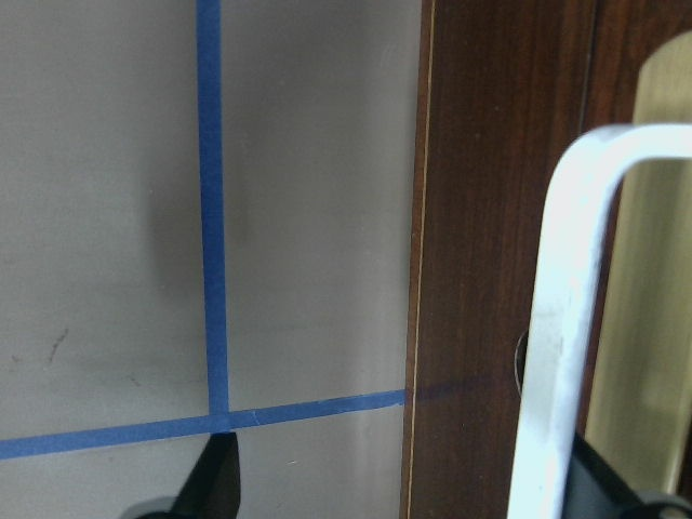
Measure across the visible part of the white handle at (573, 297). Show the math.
Real span ≈ 9.3 cm
Edges: (513, 464), (636, 127)
Span in the image = √((636 - 513)² + (464 - 127)²) = 359 px
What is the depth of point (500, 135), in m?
0.20
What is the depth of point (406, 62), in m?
0.25
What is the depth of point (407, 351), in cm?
28.9
